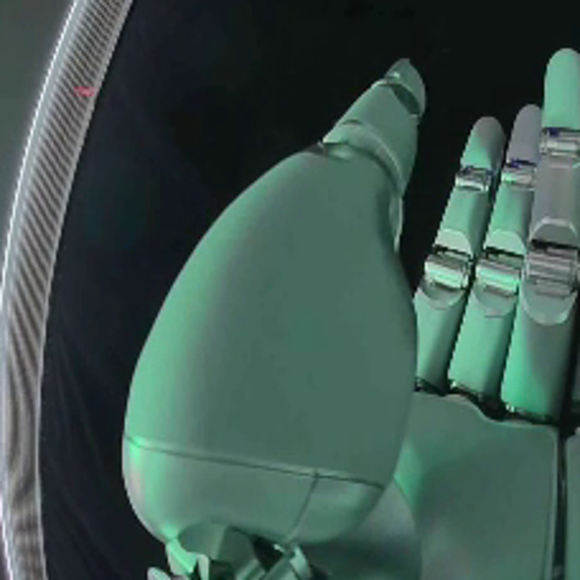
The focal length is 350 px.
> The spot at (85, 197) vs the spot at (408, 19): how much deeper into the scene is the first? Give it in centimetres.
58.1cm.
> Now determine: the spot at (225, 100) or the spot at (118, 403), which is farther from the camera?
The spot at (118, 403).
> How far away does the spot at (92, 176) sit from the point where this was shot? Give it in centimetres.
112.9cm.
